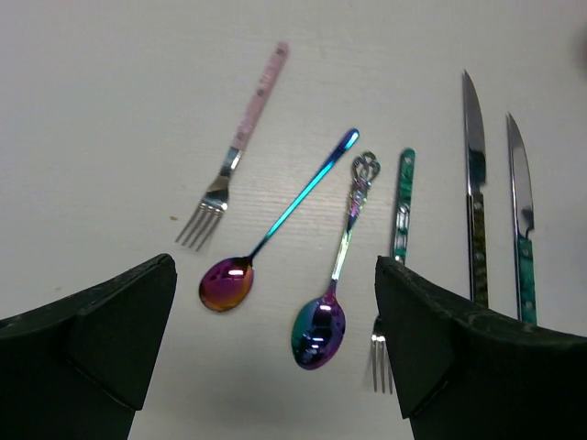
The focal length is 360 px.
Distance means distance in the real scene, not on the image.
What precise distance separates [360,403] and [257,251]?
160mm

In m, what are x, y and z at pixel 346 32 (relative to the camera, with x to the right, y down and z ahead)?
(0.059, -0.189, 0.353)

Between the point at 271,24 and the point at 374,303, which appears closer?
the point at 374,303

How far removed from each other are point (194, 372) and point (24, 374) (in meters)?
0.271

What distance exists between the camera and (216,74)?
34.7cm

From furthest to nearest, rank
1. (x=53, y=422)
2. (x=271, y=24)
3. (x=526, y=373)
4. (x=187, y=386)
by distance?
1. (x=271, y=24)
2. (x=187, y=386)
3. (x=53, y=422)
4. (x=526, y=373)

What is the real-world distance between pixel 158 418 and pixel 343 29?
1.313ft

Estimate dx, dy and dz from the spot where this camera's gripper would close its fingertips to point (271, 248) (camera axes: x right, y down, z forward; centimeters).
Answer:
(-0.9, 0.6, 17.7)

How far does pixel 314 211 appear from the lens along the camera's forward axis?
330 mm

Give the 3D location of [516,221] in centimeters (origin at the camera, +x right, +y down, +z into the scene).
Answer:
(21.1, -0.2, 32.7)

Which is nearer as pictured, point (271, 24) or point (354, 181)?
point (354, 181)

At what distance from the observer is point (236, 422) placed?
308mm

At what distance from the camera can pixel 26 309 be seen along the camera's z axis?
321 mm

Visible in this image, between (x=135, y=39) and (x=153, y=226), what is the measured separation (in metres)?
0.188

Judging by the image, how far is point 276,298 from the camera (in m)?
0.321

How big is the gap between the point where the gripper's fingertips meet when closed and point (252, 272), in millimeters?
169

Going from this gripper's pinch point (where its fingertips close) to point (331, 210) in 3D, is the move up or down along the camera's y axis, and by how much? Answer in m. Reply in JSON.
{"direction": "up", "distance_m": 0.029}

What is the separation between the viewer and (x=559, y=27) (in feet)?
1.160

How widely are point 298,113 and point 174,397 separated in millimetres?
280

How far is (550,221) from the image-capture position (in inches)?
12.95

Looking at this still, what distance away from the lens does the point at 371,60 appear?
0.349 m

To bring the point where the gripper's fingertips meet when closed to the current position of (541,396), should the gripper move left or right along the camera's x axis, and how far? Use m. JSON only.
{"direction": "right", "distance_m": 0.045}

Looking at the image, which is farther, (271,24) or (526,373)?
(271,24)

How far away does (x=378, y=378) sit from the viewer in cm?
31.2

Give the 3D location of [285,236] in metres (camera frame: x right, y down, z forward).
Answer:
(-0.001, 0.011, 0.328)

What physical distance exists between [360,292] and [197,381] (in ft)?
0.535

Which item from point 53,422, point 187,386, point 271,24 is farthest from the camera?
point 271,24
